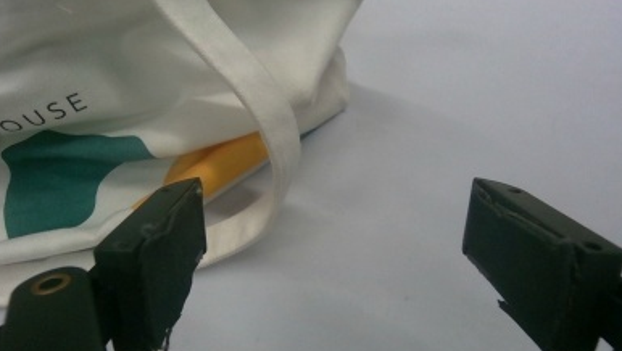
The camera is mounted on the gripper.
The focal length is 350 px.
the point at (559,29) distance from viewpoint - 0.275 m
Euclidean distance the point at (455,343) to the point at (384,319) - 0.033 m
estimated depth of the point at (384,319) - 0.168 m
